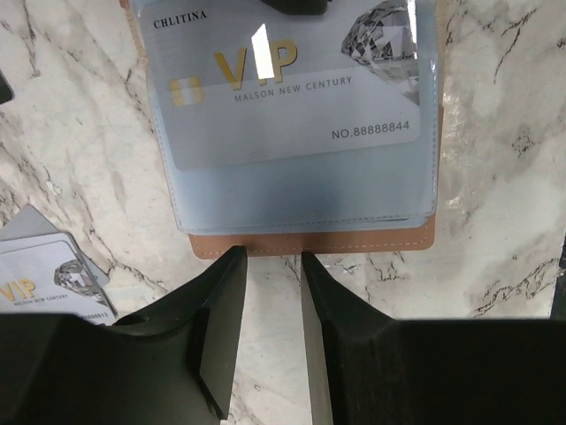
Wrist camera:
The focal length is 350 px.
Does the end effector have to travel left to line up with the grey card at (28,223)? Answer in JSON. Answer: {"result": true}
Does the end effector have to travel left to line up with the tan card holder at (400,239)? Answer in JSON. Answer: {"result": false}
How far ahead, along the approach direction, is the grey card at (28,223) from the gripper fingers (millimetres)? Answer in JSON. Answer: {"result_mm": 25}
